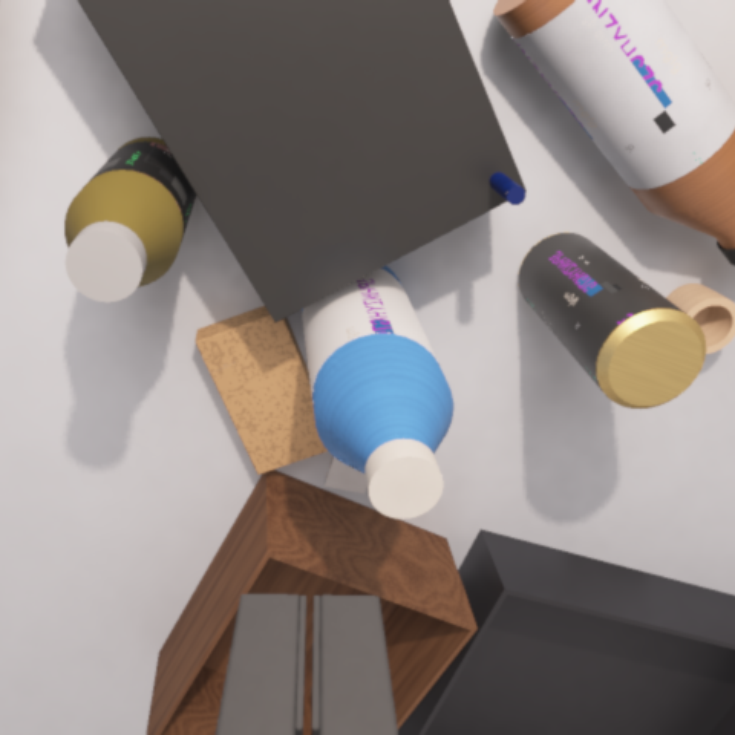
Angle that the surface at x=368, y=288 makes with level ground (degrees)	90
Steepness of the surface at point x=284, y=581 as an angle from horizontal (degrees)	0
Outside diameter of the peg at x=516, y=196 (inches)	0.3
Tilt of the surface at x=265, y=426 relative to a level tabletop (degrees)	0
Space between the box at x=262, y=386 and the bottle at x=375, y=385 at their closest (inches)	0.3
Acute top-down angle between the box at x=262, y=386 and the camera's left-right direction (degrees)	72
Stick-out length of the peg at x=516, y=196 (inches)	1.2
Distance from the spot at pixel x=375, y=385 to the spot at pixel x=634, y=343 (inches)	4.9
